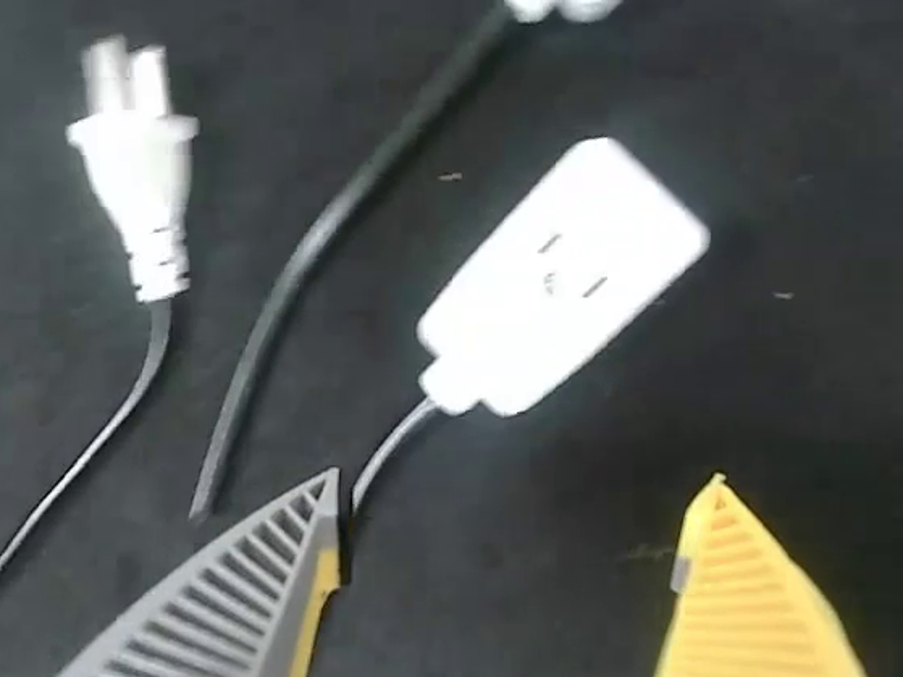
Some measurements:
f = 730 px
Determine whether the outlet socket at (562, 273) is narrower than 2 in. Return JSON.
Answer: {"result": true}
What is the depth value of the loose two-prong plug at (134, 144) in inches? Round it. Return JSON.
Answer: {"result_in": 6}
